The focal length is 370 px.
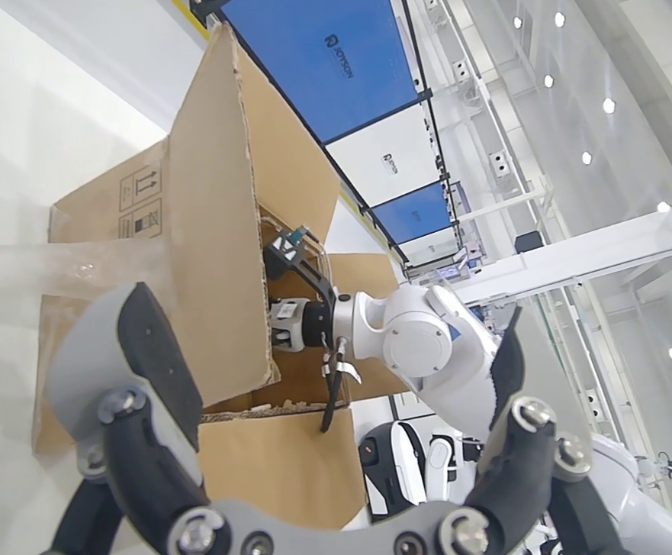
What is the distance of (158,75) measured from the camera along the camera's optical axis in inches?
66.25

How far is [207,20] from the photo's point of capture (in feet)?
7.228

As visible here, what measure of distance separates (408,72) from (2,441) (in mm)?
3196

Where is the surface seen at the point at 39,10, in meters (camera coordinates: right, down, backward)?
(-0.995, -0.894, -1.171)

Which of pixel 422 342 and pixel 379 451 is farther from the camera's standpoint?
pixel 379 451

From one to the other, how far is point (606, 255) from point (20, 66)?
22.773 ft

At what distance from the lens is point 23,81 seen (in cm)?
37.2

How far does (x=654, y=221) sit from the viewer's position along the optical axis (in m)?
5.318

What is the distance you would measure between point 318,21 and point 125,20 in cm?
124.2

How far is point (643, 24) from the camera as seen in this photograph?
15.856 feet

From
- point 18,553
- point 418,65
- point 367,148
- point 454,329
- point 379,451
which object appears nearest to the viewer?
point 18,553

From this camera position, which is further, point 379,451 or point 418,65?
point 418,65

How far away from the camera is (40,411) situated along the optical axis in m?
0.293

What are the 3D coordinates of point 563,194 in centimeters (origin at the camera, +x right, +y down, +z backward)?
(397.5, -145.8, -634.8)

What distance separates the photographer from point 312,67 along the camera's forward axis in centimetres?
265.8

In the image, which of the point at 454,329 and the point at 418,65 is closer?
the point at 454,329

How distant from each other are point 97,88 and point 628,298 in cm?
822.5

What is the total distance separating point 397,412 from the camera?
3269 mm

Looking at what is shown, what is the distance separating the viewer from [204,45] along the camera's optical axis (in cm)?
212.7

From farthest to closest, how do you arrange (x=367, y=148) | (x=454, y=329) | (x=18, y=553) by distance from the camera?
(x=367, y=148) > (x=454, y=329) > (x=18, y=553)

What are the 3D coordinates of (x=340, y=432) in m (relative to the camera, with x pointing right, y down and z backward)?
(0.006, 0.189, -0.435)

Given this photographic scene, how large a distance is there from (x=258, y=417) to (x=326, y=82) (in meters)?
2.959

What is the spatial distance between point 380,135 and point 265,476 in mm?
3483
